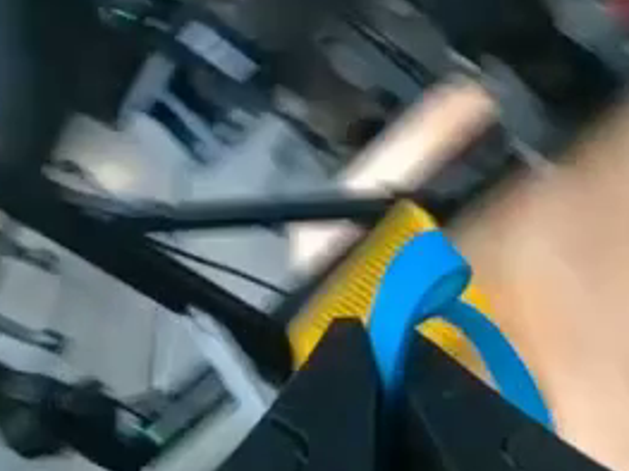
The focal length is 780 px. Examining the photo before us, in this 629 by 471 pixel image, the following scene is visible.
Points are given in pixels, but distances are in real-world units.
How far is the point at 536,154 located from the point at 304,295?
26.6cm

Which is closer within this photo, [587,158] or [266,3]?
[266,3]

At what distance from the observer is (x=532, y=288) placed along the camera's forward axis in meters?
0.554

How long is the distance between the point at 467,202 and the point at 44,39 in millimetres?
528

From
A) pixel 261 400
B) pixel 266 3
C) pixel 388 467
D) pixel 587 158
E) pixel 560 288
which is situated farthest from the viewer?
pixel 261 400

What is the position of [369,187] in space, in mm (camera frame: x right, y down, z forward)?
(57, -50, 813)

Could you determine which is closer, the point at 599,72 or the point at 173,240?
the point at 599,72

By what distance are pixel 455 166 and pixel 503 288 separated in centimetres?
13.7

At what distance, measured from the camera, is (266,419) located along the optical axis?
7.5 cm

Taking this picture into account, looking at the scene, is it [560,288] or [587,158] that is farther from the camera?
[587,158]

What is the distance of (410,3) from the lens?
55.3 centimetres

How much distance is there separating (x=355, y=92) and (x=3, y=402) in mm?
1907

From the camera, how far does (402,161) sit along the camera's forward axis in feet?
2.574

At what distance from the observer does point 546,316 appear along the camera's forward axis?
0.528 metres

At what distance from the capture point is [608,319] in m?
0.488

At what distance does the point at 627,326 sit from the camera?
1.554ft

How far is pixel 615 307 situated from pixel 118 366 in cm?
322.4

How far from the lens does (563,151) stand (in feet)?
1.988

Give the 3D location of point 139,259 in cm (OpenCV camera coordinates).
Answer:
(-15.1, 2.0, 67.2)

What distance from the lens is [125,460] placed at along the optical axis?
0.852 meters

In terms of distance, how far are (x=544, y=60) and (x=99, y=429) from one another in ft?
1.909

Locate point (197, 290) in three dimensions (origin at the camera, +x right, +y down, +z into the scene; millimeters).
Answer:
(-106, 49, 703)

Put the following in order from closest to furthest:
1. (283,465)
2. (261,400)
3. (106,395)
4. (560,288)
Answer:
1. (283,465)
2. (560,288)
3. (261,400)
4. (106,395)
